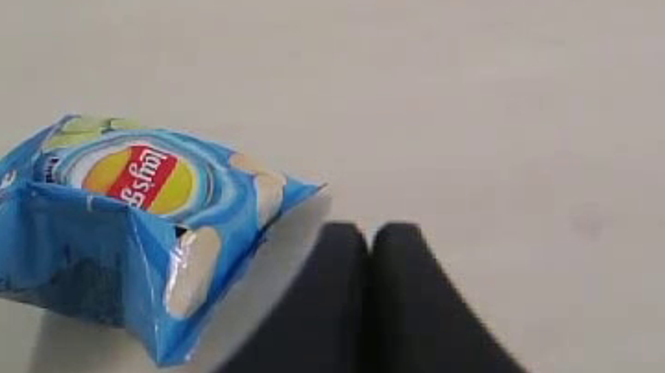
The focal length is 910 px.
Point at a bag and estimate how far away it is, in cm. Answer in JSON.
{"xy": [109, 216], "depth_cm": 30.8}
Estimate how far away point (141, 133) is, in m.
0.374
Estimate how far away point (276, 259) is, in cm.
37.6
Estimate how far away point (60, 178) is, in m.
0.344
